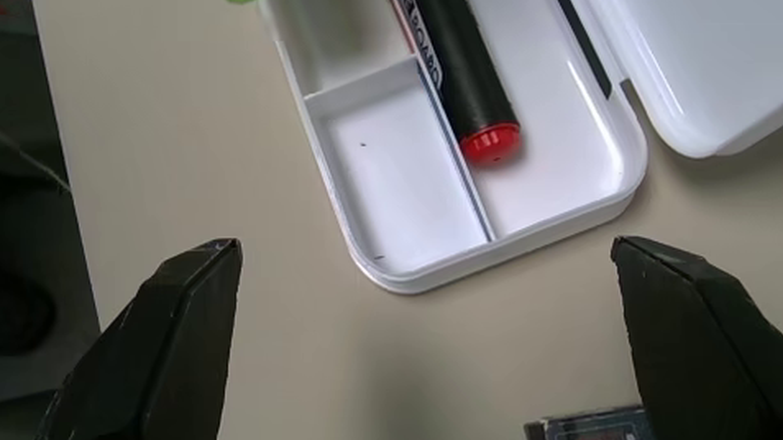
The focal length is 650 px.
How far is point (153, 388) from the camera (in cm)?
8.5
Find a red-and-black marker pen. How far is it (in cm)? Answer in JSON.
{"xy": [458, 61], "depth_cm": 18.7}
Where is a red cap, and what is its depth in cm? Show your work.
Pixel: (494, 143)
Opposite edges: (466, 157), (520, 132)
Span in pixels = √((520 - 466)² + (157 - 132)²) = 60 px
Actual span ≈ 1.6 cm
Distance = focal length × actual span / span in pixels = 650 × 1.6 / 60 = 17.3 cm
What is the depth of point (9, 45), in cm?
40.6
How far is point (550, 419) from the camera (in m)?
0.177
